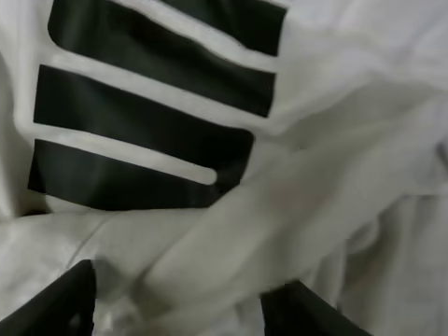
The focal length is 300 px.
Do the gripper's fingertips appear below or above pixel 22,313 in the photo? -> above
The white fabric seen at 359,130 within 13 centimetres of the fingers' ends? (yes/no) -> yes
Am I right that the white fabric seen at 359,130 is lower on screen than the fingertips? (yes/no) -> no
